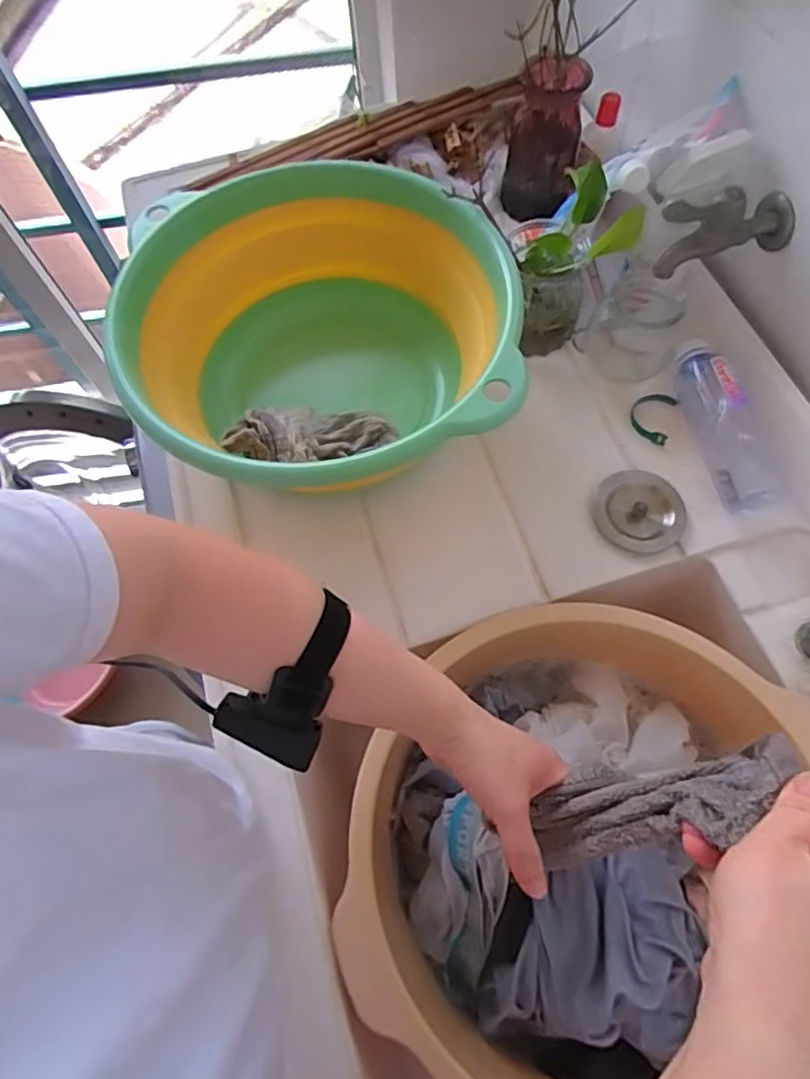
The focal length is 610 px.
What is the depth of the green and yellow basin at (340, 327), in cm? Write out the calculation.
Edge pixels: (103, 327), (523, 327)
Actual size: about 41.1 cm
Apparent size = 523 - 103 = 420 px
Distance from the camera = focal length * actual size / apparent size = 610 * 41.1 / 420 = 59.7 cm
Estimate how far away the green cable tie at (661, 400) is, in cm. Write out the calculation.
Edge pixels: (667, 394), (652, 444)
Actual size: about 5.4 cm
Apparent size = sqrt((667 - 652)^2 + (444 - 394)^2) = 52 px
Distance from the camera = focal length * actual size / apparent size = 610 * 5.4 / 52 = 63.3 cm
